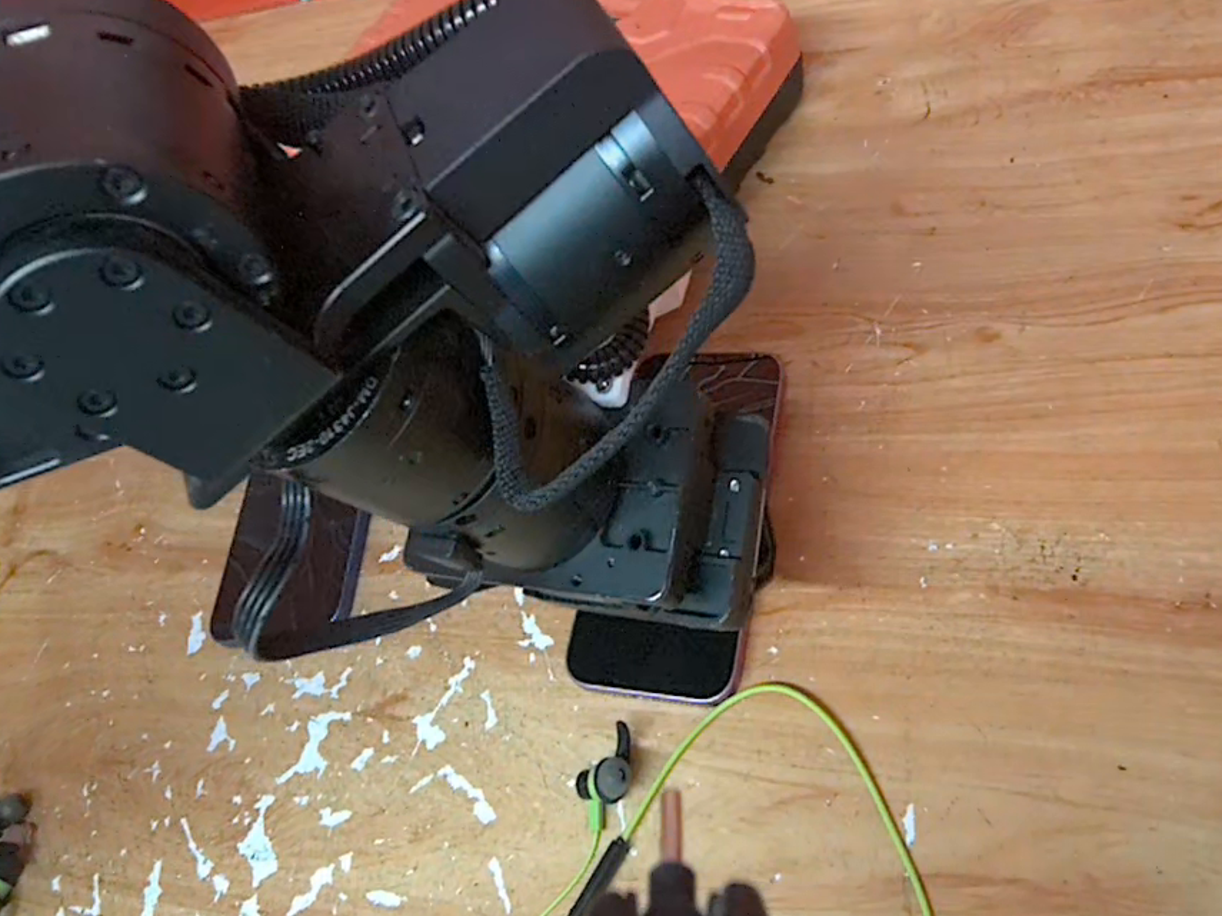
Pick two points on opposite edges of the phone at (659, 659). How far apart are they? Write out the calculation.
Physical size ≈ 7.1 cm
Edges: (566, 647), (739, 670)
Size in pixels = sqrt((739 - 566)^2 + (670 - 647)^2) = 175 px
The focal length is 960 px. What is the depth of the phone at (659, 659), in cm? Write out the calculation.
Depth = focal length * physical size / size in pixels = 960 * 7.1 / 175 = 38.9 cm
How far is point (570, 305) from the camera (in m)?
0.203
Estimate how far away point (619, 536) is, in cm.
30.1
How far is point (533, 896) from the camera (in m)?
0.345
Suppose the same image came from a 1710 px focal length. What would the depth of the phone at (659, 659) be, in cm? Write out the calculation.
Depth = focal length * physical size / size in pixels = 1710 * 7.1 / 175 = 69.4 cm
